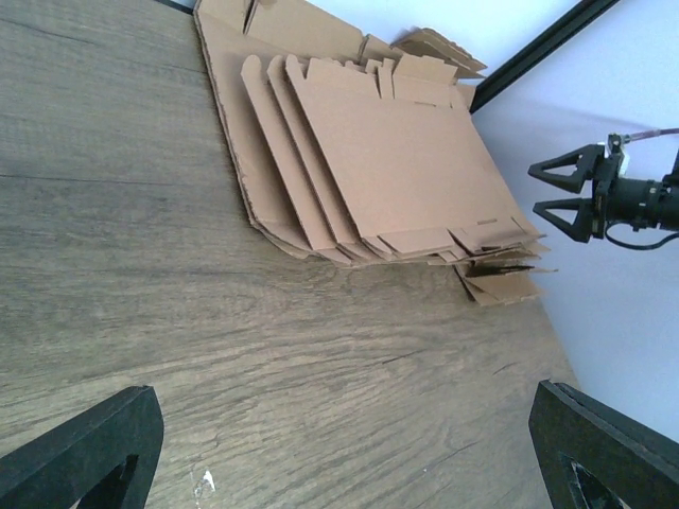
[request] Between pixel <305, 301> and pixel <451, 49>, which is further from where the shot was taken? Return JSON.
[reply] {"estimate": "pixel <451, 49>"}
[request] Find the distance between pixel <361, 320> and the camera. Report lengths in inches. Return JSON.
[reply] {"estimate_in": 16.0}
[request] In this picture, how far from the camera is pixel <501, 278>? Report lengths in inches. Return JSON.
[reply] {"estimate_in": 22.3}
[request] How far is pixel <501, 278> from pixel <451, 49>? Report lengths in inches. Return JSON.
[reply] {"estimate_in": 14.2}
[request] How far does pixel <149, 421> sit from pixel <361, 320>? Report lengths in inches. Return JSON.
[reply] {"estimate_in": 12.6}
[request] how about pixel <420, 62>, is it farther than 10 inches from the camera
Return JSON.
[reply] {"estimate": true}
